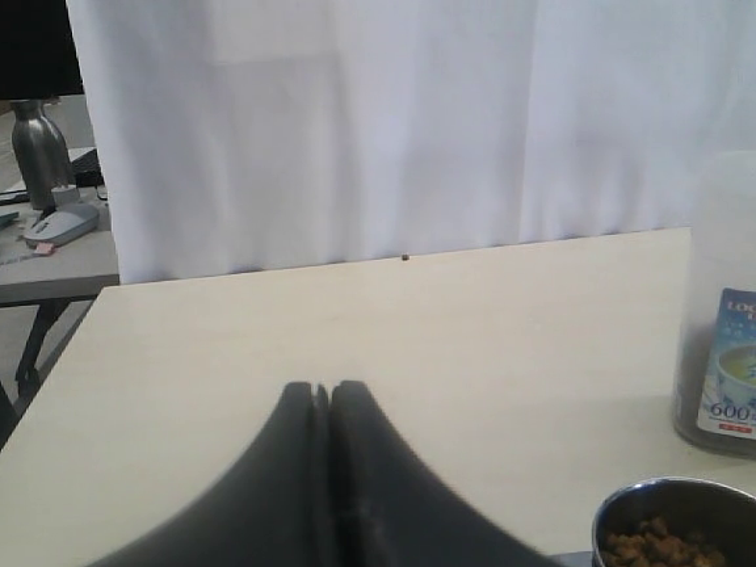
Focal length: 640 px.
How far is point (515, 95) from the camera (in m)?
0.620
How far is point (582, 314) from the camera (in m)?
0.553
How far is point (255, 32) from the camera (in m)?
0.579
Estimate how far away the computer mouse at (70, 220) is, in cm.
96.0
